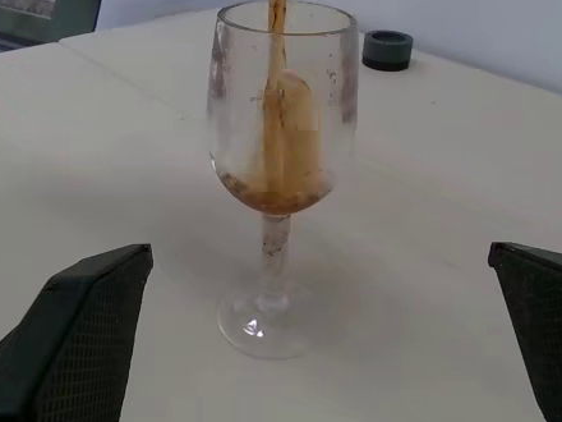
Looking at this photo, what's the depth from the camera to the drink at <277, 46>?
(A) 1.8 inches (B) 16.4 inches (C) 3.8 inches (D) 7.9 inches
(D) 7.9 inches
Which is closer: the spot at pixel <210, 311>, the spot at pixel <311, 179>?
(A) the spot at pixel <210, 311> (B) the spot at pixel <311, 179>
(B) the spot at pixel <311, 179>
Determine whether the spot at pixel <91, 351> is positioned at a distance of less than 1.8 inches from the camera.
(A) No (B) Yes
(A) No
